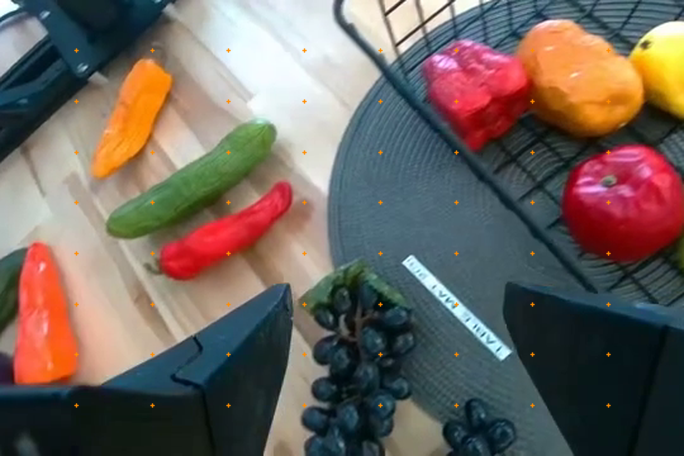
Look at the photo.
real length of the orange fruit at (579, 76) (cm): 9.1
